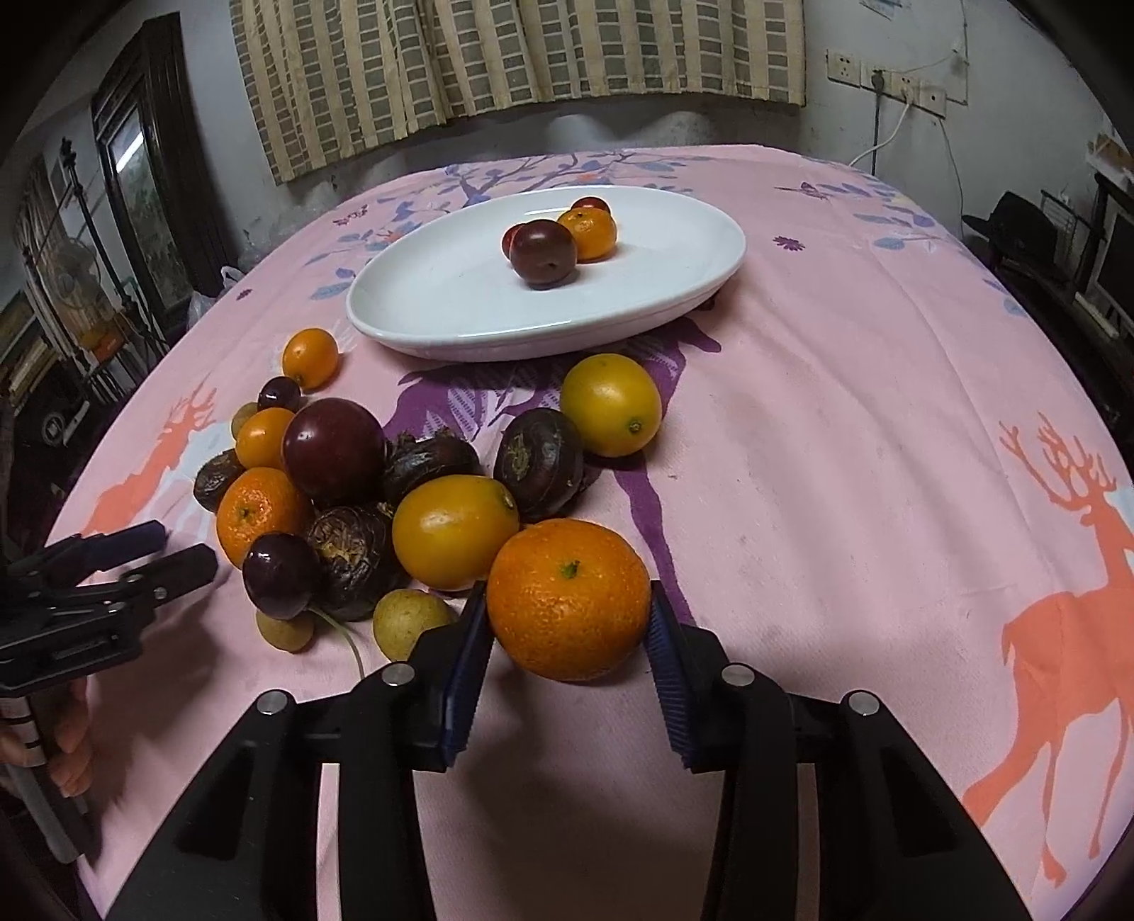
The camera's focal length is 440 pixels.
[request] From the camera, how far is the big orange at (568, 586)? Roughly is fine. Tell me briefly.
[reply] I'd estimate 101 mm.
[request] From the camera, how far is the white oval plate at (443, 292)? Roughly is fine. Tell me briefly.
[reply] I'd estimate 270 mm.
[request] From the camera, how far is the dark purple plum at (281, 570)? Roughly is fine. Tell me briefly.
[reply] I'd estimate 108 mm.
